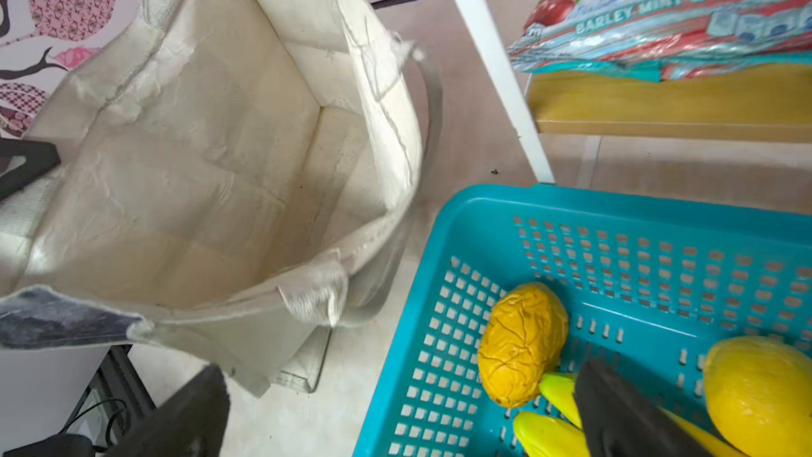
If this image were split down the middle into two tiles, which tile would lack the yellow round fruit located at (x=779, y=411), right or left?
left
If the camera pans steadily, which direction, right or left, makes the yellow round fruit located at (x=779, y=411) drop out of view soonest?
left
